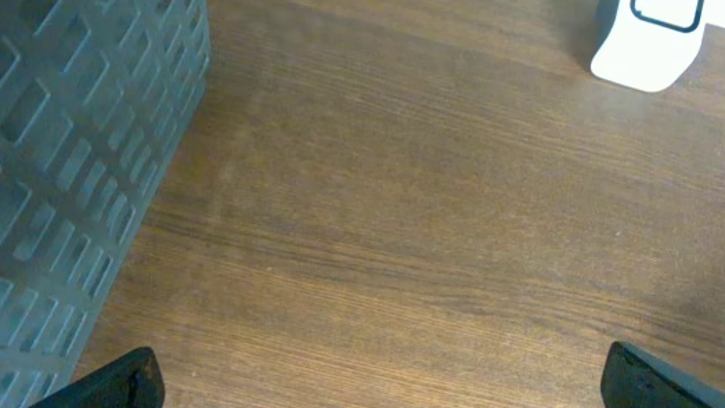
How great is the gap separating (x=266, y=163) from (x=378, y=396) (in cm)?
21.4

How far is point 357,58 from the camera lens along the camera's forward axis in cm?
45.7

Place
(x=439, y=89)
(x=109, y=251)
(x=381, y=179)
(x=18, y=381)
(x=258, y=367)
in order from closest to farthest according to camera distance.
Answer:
(x=18, y=381) < (x=109, y=251) < (x=258, y=367) < (x=381, y=179) < (x=439, y=89)

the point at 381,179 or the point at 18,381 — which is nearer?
the point at 18,381

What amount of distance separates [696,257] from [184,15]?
1.568 ft

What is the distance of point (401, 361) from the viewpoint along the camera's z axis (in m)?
0.34

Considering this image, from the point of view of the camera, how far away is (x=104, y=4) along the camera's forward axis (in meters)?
0.22

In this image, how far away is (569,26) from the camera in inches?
19.94

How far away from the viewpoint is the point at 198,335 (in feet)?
1.11

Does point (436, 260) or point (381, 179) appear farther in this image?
point (381, 179)

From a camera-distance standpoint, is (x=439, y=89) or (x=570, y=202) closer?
(x=570, y=202)

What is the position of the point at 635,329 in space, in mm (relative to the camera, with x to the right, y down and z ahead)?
(235, 108, 370)

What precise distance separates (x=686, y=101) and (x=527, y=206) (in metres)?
0.25

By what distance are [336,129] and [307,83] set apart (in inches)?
2.26

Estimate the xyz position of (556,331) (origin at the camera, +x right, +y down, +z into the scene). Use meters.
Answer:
(0.162, 0.106, 0.363)

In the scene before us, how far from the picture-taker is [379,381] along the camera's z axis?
1.105ft

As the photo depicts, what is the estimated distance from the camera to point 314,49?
456 millimetres

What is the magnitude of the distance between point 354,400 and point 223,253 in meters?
0.15

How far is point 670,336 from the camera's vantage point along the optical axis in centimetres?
37.0

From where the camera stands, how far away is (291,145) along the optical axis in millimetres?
410

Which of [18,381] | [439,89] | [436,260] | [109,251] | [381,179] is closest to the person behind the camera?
[18,381]

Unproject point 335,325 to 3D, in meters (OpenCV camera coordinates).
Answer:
(-0.021, 0.095, 0.350)
